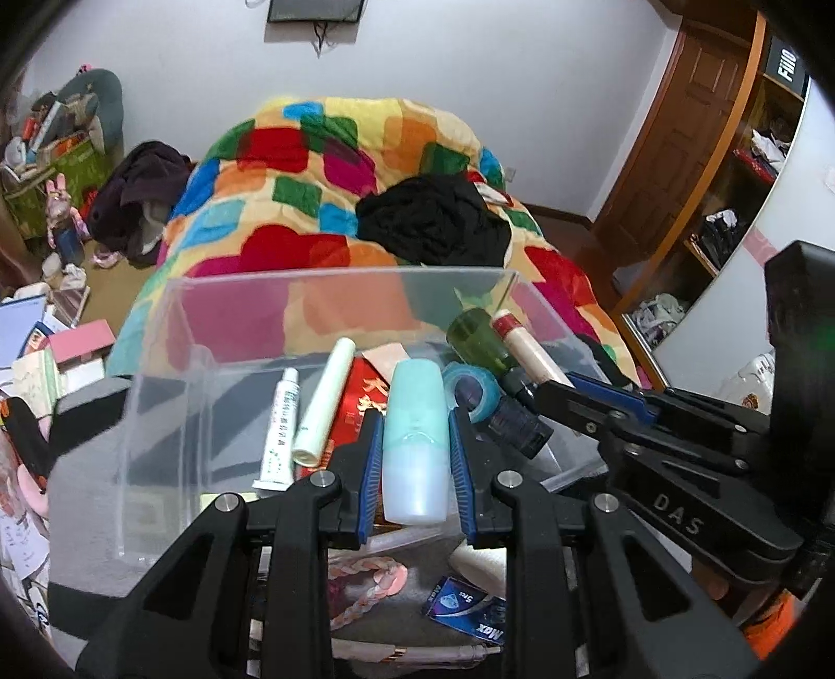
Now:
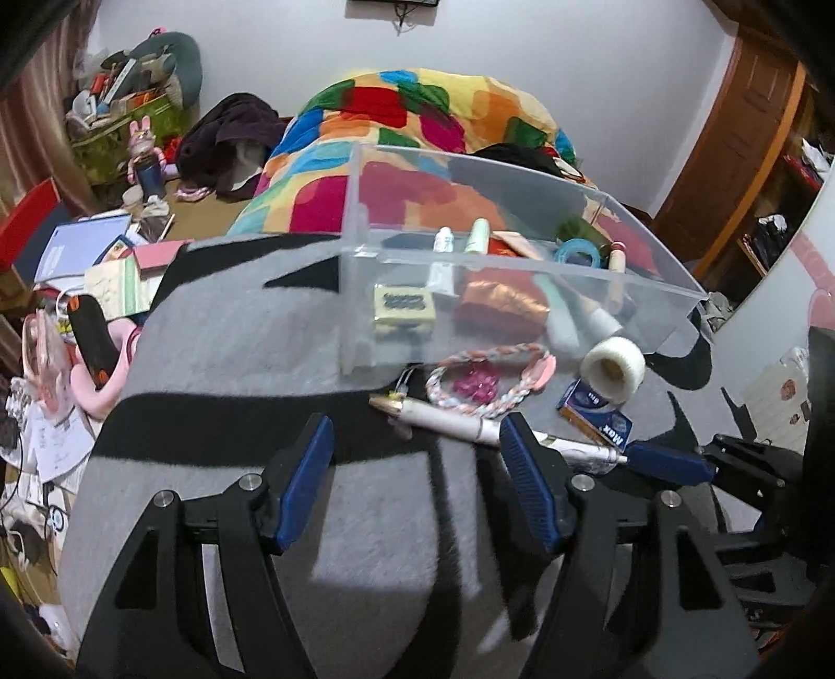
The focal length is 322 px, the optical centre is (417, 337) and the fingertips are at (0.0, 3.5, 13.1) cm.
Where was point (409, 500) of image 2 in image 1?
out of view
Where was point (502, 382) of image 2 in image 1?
[351, 589]
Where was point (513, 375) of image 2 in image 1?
[362, 582]
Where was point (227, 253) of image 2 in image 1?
[91, 415]
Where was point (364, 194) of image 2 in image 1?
[201, 333]
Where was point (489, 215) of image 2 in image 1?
[365, 315]
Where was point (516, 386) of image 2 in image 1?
[362, 598]
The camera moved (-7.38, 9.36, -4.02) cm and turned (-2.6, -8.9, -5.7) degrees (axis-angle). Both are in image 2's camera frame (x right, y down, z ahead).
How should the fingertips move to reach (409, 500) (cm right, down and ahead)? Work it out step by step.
Same point in image 1: out of view, so can't triangulate
Estimated depth ≈ 12.5 cm
Right of the camera ≈ -0.4 cm
Down from the camera ≈ 7.0 cm
From the fingertips = (right, down, depth) − fingertips = (-0.4, 7.0, 12.5) − (0.0, 3.5, 13.1) = (-0.4, 3.5, -0.6) cm
Between the fingers? no
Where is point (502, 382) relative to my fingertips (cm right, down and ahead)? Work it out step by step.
Same point in image 1: (351, 589)
Lens distortion: too large to triangulate
Estimated depth ≈ 17.6 cm
Right of the camera ≈ 4.8 cm
Down from the camera ≈ 2.5 cm
From the fingertips = (right, down, depth) − fingertips = (4.8, 2.5, 17.6) − (0.0, 3.5, 13.1) = (4.8, -1.0, 4.5) cm
Between the fingers? no
